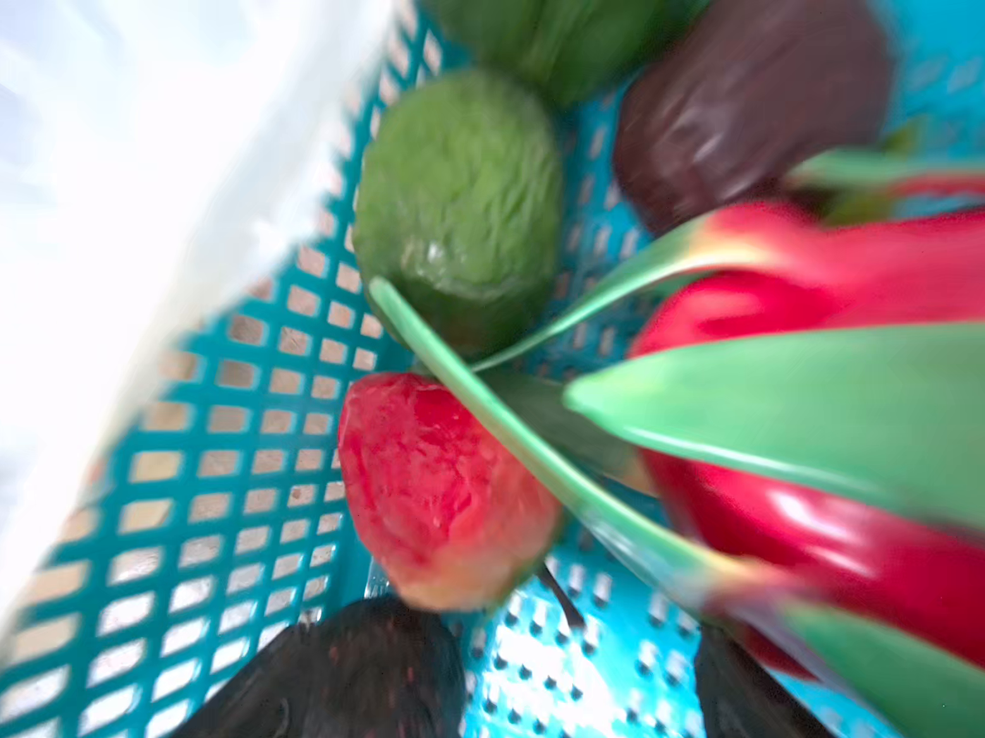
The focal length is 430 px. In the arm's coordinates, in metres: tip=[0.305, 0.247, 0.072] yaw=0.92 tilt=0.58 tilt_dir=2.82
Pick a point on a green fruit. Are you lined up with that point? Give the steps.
Green fruit: pixel (461, 193)
Where the gripper would land: (541, 566)
Error right in the picture ~ -0.011 m
Error up in the picture ~ 0.094 m
Picture right, in the arm's axes = (cos(yaw), sin(yaw)) = (cos(0.92), sin(0.92)) = (0.606, 0.796)
Picture up, in the arm's axes = (-sin(yaw), cos(yaw)) = (-0.796, 0.606)
Move = error right * picture right + error up * picture up = -0.011 * (0.606, 0.796) + 0.094 * (-0.796, 0.606) = (-0.081, 0.048) m
Target = tip + move = (0.305, 0.247) + (-0.081, 0.048) = (0.224, 0.295) m
Distance to move = sqrt((-0.081)**2 + 0.048**2) = 0.094 m
Lined up (within 0.02 m)? 0.094 >= 0.02, so no
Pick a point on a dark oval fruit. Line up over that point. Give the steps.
Dark oval fruit: pixel (772, 85)
Where the gripper would land: (541, 566)
Error right in the picture ~ 0.059 m
Error up in the picture ~ 0.114 m
Picture right, in the arm's axes = (cos(yaw), sin(yaw)) = (cos(0.92), sin(0.92)) = (0.606, 0.796)
Picture up, in the arm's axes = (-sin(yaw), cos(yaw)) = (-0.796, 0.606)
Move = error right * picture right + error up * picture up = 0.059 * (0.606, 0.796) + 0.114 * (-0.796, 0.606) = (-0.055, 0.116) m
Target = tip + move = (0.305, 0.247) + (-0.055, 0.116) = (0.250, 0.363) m
Distance to move = sqrt((-0.055)**2 + 0.116**2) = 0.128 m
Lined up to begin with (within 0.02 m)? 0.128 >= 0.02, so no
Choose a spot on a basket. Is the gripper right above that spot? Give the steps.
Basket: pixel (246, 483)
Where the gripper would land: (541, 566)
Error right in the picture ~ -0.075 m
Error up in the picture ~ 0.028 m
Picture right, in the arm's axes = (cos(yaw), sin(yaw)) = (cos(0.92), sin(0.92)) = (0.606, 0.796)
Picture up, in the arm's axes = (-sin(yaw), cos(yaw)) = (-0.796, 0.606)
Move = error right * picture right + error up * picture up = -0.075 * (0.606, 0.796) + 0.028 * (-0.796, 0.606) = (-0.068, -0.043) m
Target = tip + move = (0.305, 0.247) + (-0.068, -0.043) = (0.237, 0.204) m
Distance to move = sqrt((-0.068)**2 + (-0.043)**2) = 0.080 m
Lined up (within 0.02 m)? 0.080 >= 0.02, so no
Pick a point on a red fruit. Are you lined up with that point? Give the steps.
Red fruit: pixel (456, 519)
Where the gripper would land: (541, 566)
Error right in the picture ~ -0.014 m
Error up in the picture ~ 0.022 m
Picture right, in the arm's axes = (cos(yaw), sin(yaw)) = (cos(0.92), sin(0.92)) = (0.606, 0.796)
Picture up, in the arm's axes = (-sin(yaw), cos(yaw)) = (-0.796, 0.606)
Move = error right * picture right + error up * picture up = -0.014 * (0.606, 0.796) + 0.022 * (-0.796, 0.606) = (-0.026, 0.002) m
Target = tip + move = (0.305, 0.247) + (-0.026, 0.002) = (0.279, 0.249) m
Distance to move = sqrt((-0.026)**2 + 0.002**2) = 0.026 m
Lined up (within 0.02 m)? 0.026 >= 0.02, so no
